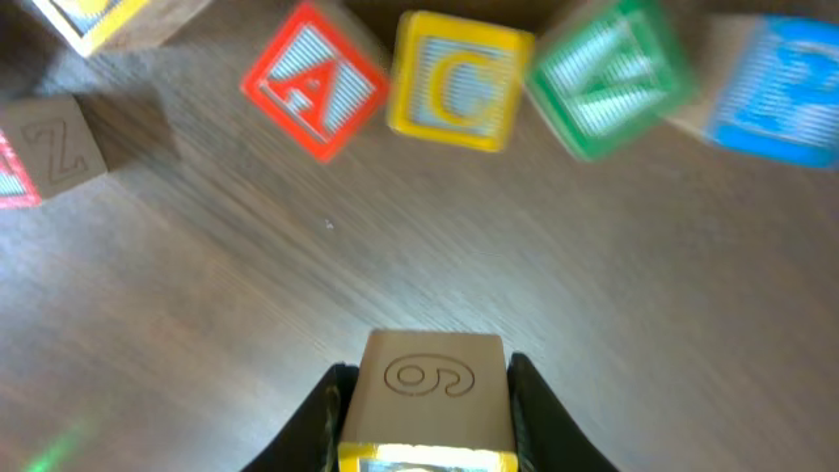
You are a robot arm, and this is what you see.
<question>Is the green-bordered cube located at column 610, row 80 inside 8 inches of the manipulator's finger tips?</question>
<answer>Yes</answer>
<question>what in-plane offset gets the end effector aligned with the small cube located at column 50, row 156 in the wrist cam view
Give it in inches. A rough figure will do. Just the number. Use signs: + is right and down.</question>
<answer>(-5, -1)</answer>
<question>distance from camera to the small cube located at column 50, row 156 in inches? A rough figure will do. Just the number.</question>
<answer>5</answer>
